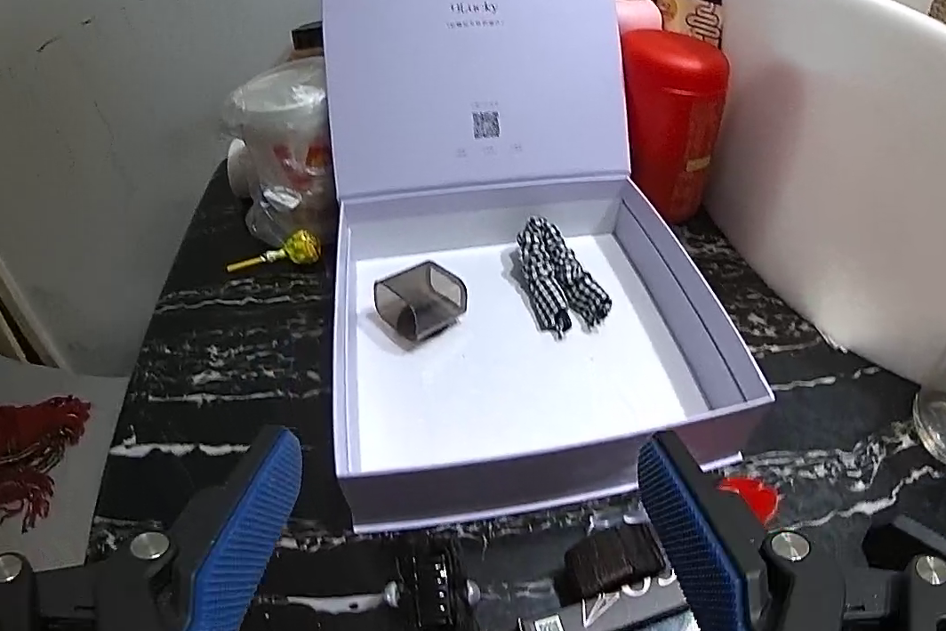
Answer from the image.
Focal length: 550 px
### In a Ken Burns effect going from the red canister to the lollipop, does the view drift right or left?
left

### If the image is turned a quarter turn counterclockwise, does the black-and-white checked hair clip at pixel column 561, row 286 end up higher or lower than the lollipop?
higher

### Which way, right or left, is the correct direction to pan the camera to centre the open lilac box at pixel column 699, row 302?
right

